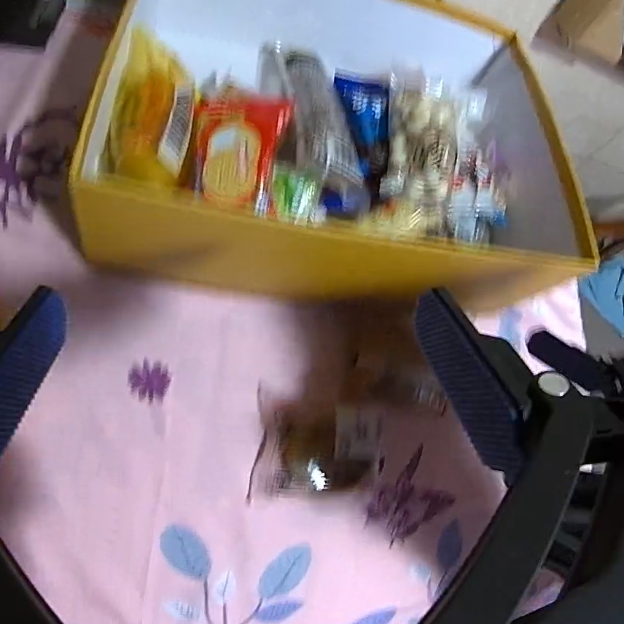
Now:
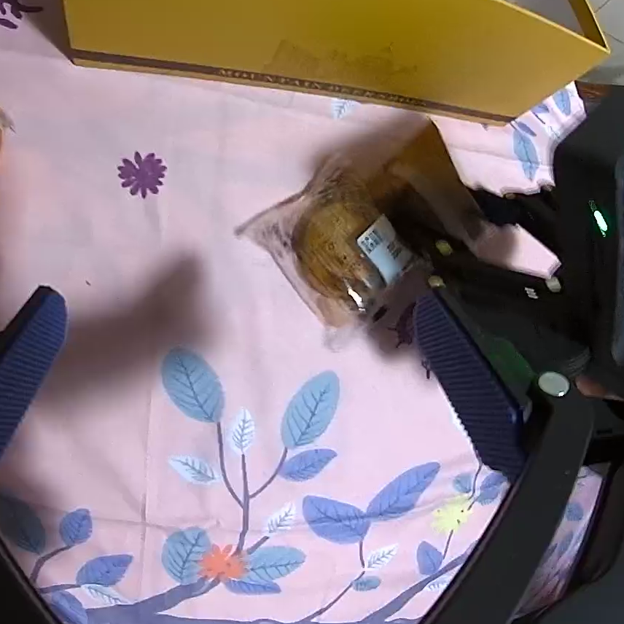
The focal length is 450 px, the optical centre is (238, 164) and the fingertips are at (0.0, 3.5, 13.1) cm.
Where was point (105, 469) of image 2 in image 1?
[107, 606]
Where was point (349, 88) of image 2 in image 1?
[345, 306]
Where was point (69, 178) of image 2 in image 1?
[83, 381]
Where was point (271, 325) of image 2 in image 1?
[256, 509]
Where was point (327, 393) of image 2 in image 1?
[300, 558]
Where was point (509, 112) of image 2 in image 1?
[498, 304]
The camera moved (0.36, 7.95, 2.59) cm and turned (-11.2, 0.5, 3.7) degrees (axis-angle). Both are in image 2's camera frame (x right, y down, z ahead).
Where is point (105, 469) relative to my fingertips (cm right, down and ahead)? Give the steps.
In image 1: (107, 606)
Lens distortion: too large to triangulate
Estimated depth ≈ 17.8 cm
Right of the camera ≈ -6.6 cm
Down from the camera ≈ 15.2 cm
Offset = (right, down, depth) - fingertips = (-6.6, 15.2, 17.8) - (0.0, 3.5, 13.1) = (-6.6, 11.7, 4.7) cm
Would closing now pinch that exact spot? no
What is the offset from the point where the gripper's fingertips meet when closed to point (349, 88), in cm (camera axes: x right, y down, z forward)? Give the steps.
In image 1: (345, 306)
Lens distortion: too large to triangulate
Estimated depth ≈ 27.4 cm
Right of the camera ≈ 7.0 cm
Down from the camera ≈ -4.8 cm
Offset = (right, down, depth) - fingertips = (7.0, -4.8, 27.4) - (0.0, 3.5, 13.1) = (7.0, -8.3, 14.3) cm
Would closing now pinch that exact spot? no
